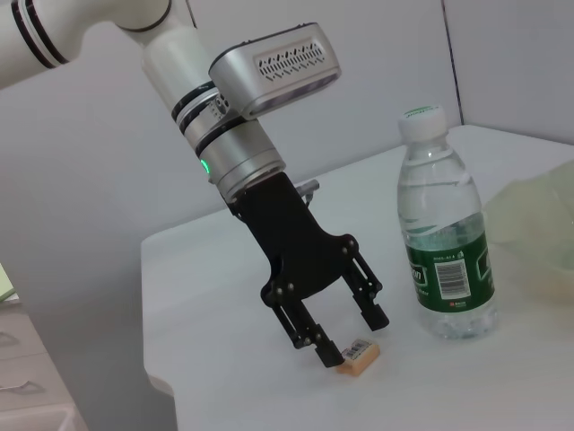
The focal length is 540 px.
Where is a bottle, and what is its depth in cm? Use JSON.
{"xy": [441, 220], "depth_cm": 39.2}
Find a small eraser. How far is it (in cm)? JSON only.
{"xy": [363, 352], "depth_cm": 42.5}
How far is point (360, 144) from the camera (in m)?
0.954
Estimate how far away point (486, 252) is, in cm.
40.7
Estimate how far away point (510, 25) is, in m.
0.783
